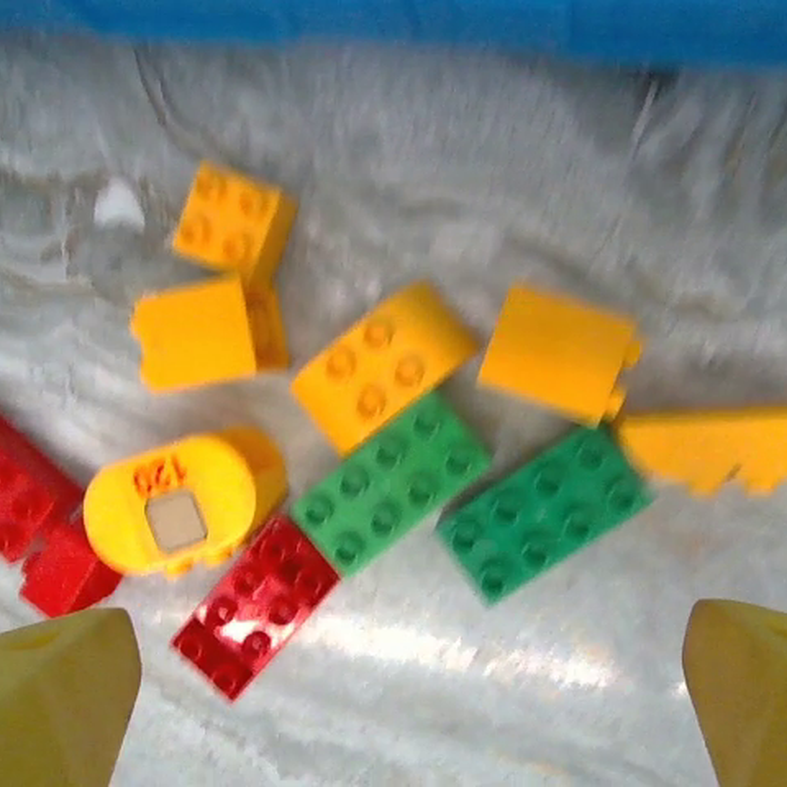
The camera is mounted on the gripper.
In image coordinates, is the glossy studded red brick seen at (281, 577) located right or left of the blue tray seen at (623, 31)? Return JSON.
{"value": "left"}
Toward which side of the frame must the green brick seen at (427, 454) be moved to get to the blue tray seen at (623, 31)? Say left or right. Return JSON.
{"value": "right"}
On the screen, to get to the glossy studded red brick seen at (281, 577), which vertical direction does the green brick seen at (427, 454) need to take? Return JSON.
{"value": "down"}
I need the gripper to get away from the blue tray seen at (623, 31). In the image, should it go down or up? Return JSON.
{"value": "down"}
